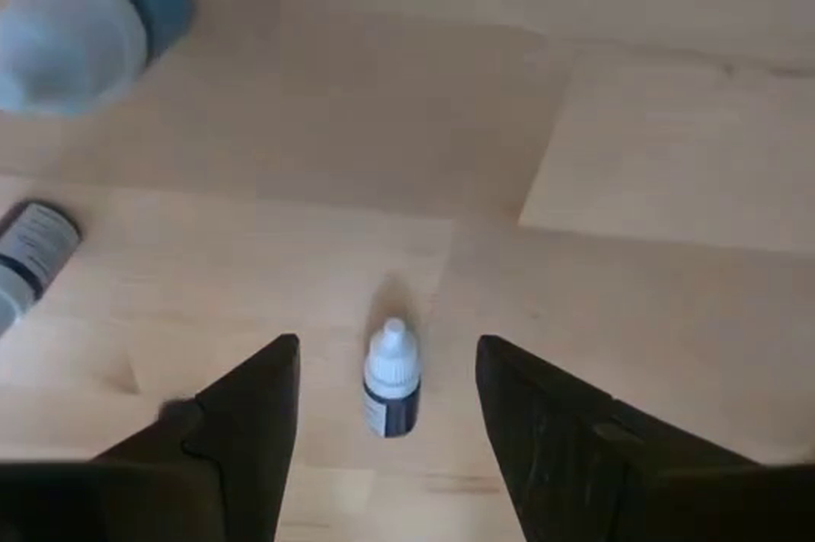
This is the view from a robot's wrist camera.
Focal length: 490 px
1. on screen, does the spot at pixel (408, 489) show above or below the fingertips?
Below
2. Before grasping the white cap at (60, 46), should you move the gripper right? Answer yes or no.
No
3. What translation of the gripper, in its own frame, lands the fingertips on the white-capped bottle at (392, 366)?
0.1cm to the right; 2.1cm down; 3.2cm forward
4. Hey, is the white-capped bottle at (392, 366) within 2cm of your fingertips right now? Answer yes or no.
No
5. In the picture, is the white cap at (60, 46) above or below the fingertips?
Above
